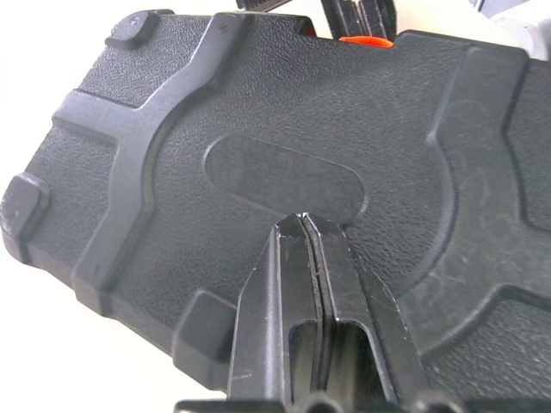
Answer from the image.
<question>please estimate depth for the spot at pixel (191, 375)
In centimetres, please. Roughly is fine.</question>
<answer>The camera is 11 cm from the spot at pixel (191, 375).</answer>
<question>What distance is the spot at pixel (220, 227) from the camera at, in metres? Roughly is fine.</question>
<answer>0.12 m, roughly.</answer>
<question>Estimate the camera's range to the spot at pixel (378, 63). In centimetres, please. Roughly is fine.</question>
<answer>Looks like 12 cm.</answer>
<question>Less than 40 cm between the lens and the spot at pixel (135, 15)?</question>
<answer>Yes.</answer>
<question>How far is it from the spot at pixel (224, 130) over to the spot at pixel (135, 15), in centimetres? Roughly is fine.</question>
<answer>9 cm or so.</answer>
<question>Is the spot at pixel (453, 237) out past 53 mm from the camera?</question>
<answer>Yes.</answer>
